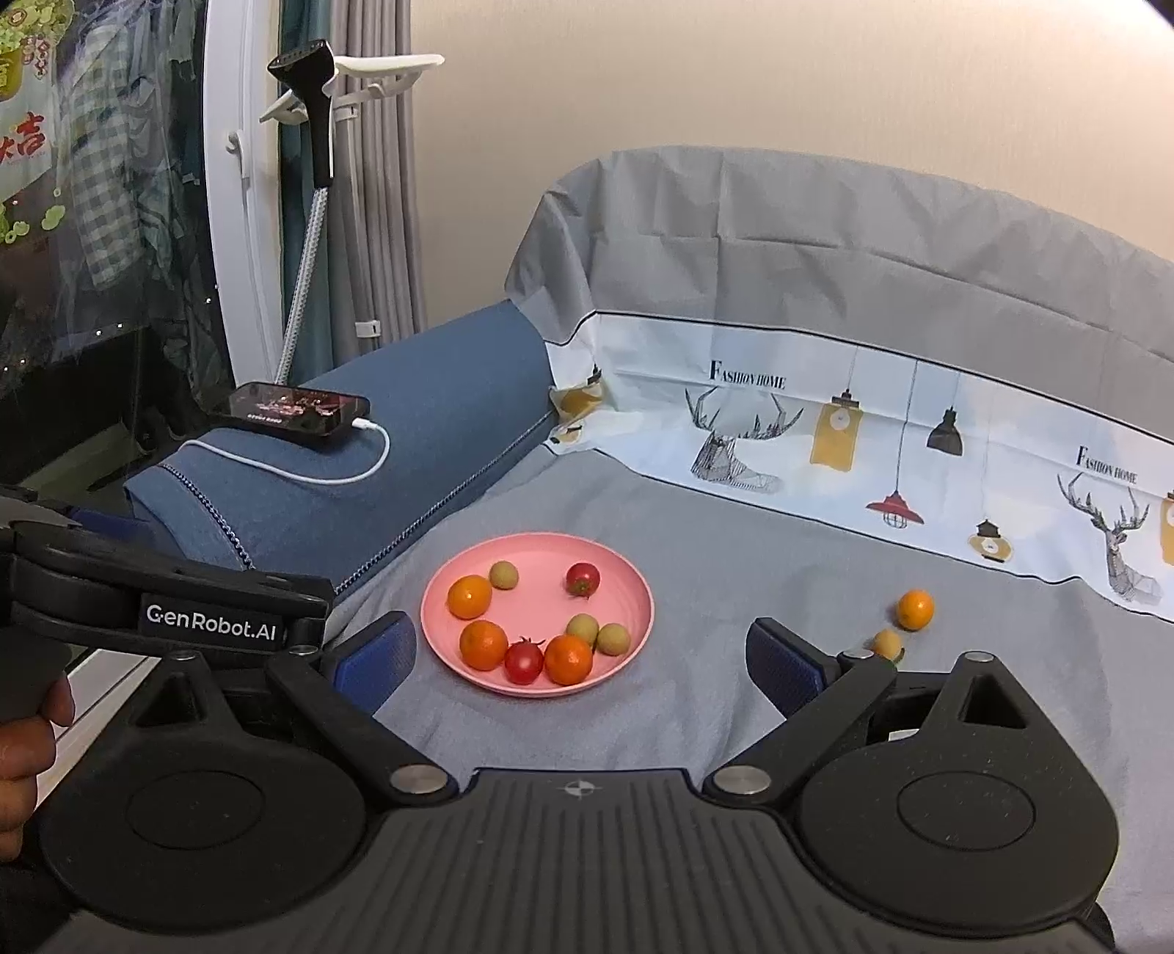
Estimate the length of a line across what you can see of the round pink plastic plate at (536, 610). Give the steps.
Physical size ≈ 19.3 cm
Edges: (420, 614), (653, 614)
Apparent size = 653 − 420 = 233 px
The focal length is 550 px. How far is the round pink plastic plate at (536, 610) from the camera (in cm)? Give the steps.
Depth = focal length × physical size / apparent size = 550 × 19.3 / 233 = 45.6 cm
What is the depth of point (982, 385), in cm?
60.3
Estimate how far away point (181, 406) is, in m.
1.69
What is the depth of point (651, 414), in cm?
79.2
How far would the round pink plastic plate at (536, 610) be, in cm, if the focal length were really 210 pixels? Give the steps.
Depth = focal length × physical size / apparent size = 210 × 19.3 / 233 = 17.4 cm
